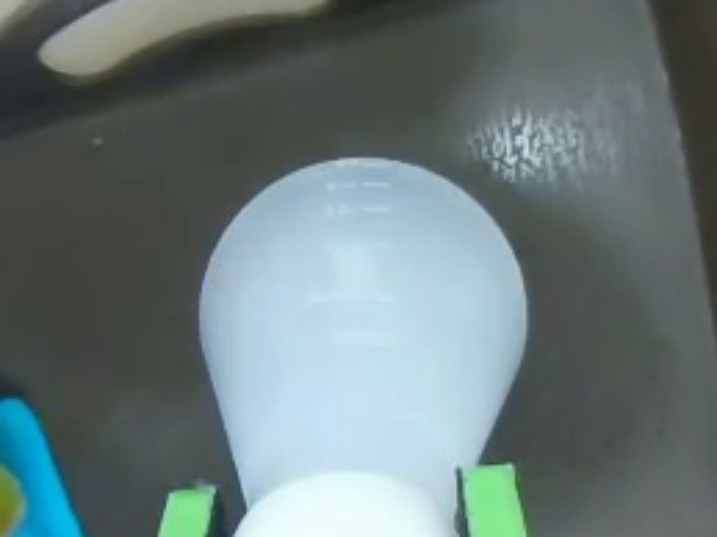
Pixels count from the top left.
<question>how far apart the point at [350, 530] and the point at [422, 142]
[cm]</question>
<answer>16.5 centimetres.</answer>
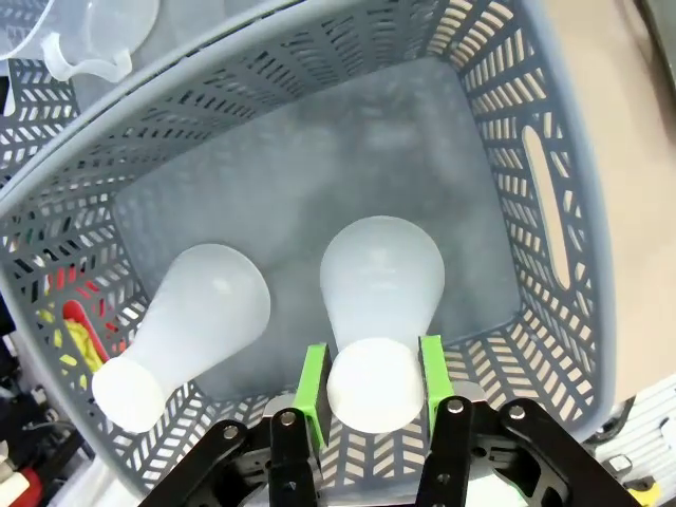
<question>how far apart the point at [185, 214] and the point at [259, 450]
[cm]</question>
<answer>21.3 centimetres.</answer>
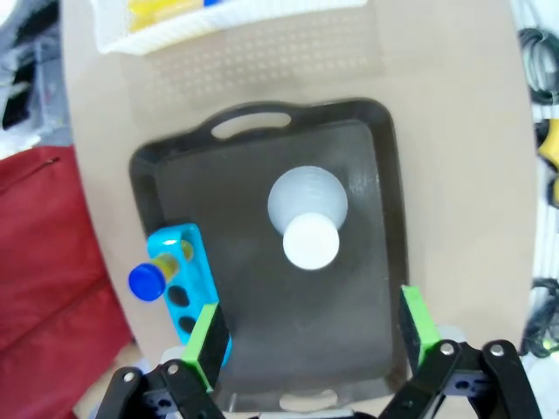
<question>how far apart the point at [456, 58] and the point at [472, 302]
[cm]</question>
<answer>31.5 centimetres.</answer>
